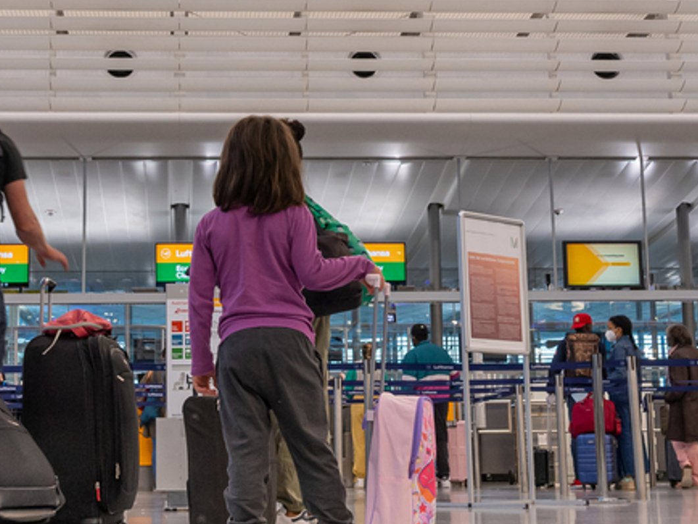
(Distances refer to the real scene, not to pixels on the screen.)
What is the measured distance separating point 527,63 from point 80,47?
4745mm

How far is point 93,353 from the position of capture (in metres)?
4.70

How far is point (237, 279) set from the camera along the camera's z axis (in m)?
3.47

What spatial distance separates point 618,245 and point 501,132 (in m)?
1.92

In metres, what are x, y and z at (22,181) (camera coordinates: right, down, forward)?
(-1.15, -0.28, 4.24)

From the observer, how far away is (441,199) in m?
14.4

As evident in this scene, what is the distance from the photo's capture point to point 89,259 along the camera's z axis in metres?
13.3

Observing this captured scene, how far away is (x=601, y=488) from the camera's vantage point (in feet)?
26.4

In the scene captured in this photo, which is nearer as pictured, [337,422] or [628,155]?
[337,422]

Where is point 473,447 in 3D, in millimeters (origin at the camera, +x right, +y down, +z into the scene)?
(940, 1407, 9455)

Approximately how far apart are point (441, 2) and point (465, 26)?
36 cm

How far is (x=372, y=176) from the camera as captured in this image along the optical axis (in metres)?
14.0

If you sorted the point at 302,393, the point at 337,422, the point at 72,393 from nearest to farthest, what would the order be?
the point at 302,393, the point at 72,393, the point at 337,422

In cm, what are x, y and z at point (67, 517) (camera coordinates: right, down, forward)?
(-108, 98, 467)

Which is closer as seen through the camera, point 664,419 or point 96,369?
point 96,369

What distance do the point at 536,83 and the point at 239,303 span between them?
1013 centimetres

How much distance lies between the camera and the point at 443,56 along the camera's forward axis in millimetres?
13115

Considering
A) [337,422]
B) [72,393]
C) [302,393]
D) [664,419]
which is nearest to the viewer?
[302,393]

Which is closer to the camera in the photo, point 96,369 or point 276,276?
point 276,276

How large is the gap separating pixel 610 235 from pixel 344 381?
5.40 metres

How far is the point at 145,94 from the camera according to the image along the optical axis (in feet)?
41.4

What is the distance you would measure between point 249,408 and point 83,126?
9.64 m

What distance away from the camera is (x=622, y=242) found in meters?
13.8
